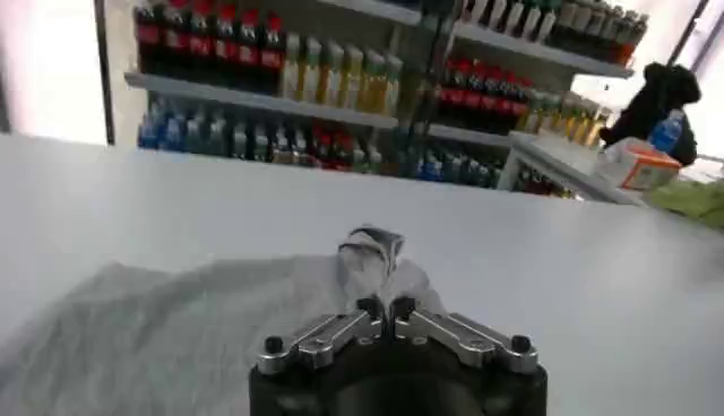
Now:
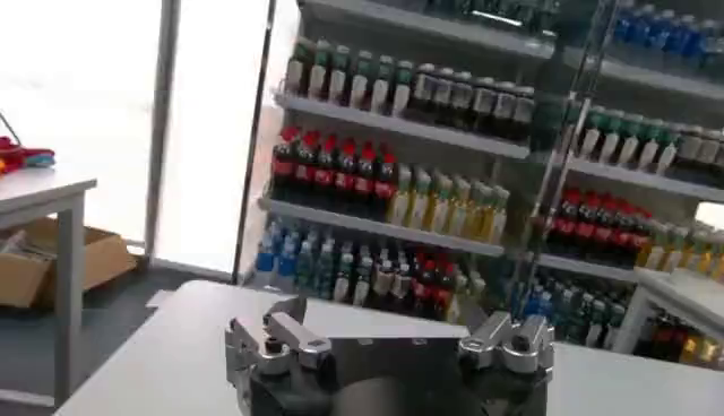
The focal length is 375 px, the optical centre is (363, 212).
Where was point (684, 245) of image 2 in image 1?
[555, 111]
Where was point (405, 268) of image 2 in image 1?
[302, 145]
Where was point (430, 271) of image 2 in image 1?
[328, 147]
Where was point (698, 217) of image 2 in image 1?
[572, 87]
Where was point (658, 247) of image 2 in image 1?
[534, 113]
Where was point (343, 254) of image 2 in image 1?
[235, 134]
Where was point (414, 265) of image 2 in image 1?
[312, 141]
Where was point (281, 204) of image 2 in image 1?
[154, 78]
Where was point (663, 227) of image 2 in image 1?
[539, 95]
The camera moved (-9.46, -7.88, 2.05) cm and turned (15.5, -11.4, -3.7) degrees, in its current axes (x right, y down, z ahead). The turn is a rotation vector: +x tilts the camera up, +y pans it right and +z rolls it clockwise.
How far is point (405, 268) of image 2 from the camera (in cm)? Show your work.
Match in image 1: (302, 145)
Lens distortion: small
Without the rotation = (302, 145) rotated by (-15.5, 11.4, 3.7) degrees = (379, 246)
Disparity in x = 379 - 405 = -26 px
Pixels from centre = 379 - 363 = 16 px
Depth = (focal length × move right - pixels from centre × move ahead) / disparity = (375 × (-9.46) - 16 × 2.05) / (-26) = (-3547.5 - 32.8) / (-26) = -3580.3 / (-26) = 137.7 cm
